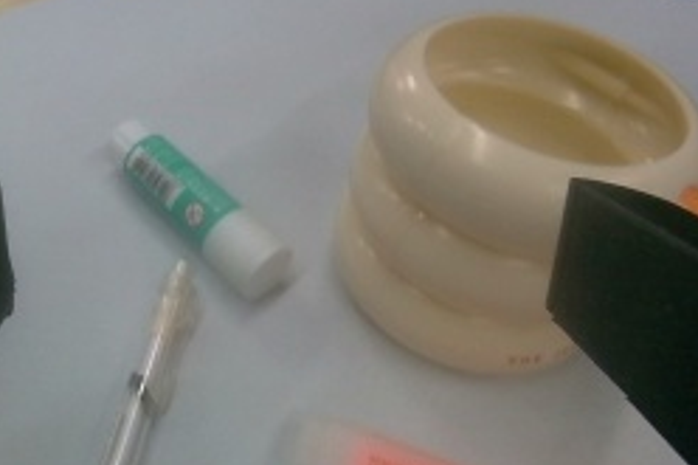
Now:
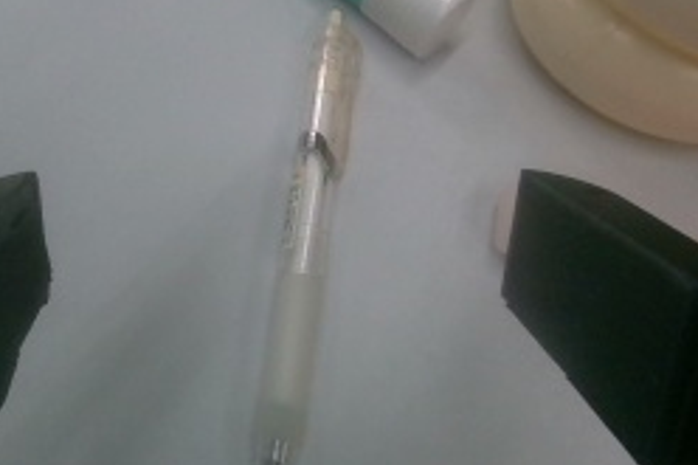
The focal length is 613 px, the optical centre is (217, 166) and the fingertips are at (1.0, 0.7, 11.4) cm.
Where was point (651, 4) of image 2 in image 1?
[410, 266]
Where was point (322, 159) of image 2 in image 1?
[141, 402]
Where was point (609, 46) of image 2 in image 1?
[397, 293]
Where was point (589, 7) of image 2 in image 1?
[378, 260]
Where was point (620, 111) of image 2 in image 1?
[417, 346]
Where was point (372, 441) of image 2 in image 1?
out of view
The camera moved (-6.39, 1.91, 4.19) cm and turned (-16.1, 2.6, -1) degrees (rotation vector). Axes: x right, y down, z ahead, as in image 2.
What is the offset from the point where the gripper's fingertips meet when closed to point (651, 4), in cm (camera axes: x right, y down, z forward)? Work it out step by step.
In image 1: (410, 266)
Lens distortion: small
With the camera's turn undone = (410, 266) rotated by (16.1, -2.6, 1) degrees = (378, 95)
Disparity in x = 378 − 651 = -273 px
Pixels from centre = 378 − 217 = 161 px
Depth = (focal length × move right − pixels from centre × move ahead) / disparity = (613 × (-6.39) − 161 × 4.19) / (-273) = (-3917.07 − 674.59) / (-273) = -4591.66 / (-273) = 16.8 cm
Right of the camera = (x − centre x) × depth / focal length = (651 − 217) × 16.8 / 613 = 11.9 cm
Down from the camera = (y − centre y) × depth / focal length = (4 − 166) × 16.8 / 613 = -4.4 cm
From the fingertips = (right, down, depth) − fingertips = (11.9, -4.4, 16.8) − (1.0, 0.7, 11.4) = (10.9, -5.1, 5.4) cm
Between the fingers? no
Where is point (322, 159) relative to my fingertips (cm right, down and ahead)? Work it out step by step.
In image 1: (141, 402)
Lens distortion: small
With the camera's turn undone = (141, 402) rotated by (16.1, -2.6, 1) degrees = (116, 219)
Disparity in x = 116 − 322 = -206 px
Pixels from centre = 116 − 217 = -101 px
Depth = (focal length × move right − pixels from centre × move ahead) / disparity = (613 × (-6.39) − (-101) × 4.19) / (-206) = (-3917.07 − (-423.19)) / (-206) = -3493.88 / (-206) = 17.0 cm
Right of the camera = (x − centre x) × depth / focal length = (322 − 217) × 17.0 / 613 = 2.9 cm
Down from the camera = (y − centre y) × depth / focal length = (159 − 166) × 17.0 / 613 = -0.2 cm
From the fingertips = (right, down, depth) − fingertips = (2.9, -0.2, 17.0) − (1.0, 0.7, 11.4) = (1.9, -0.9, 5.6) cm
Between the fingers? no
